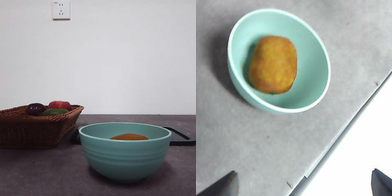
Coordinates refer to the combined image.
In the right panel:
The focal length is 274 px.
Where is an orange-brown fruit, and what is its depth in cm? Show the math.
Location: (272, 63)
Edge pixels: (272, 35), (272, 93)
Apparent span = 93 - 35 = 58 px
Real span ~ 6.7 cm
Depth = focal length * real span / apparent span = 274 * 6.7 / 58 = 31.7 cm
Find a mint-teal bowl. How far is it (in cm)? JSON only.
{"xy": [310, 84], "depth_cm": 33.5}
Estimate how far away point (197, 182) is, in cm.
27.3
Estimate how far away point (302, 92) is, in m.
0.334
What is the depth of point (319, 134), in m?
0.359
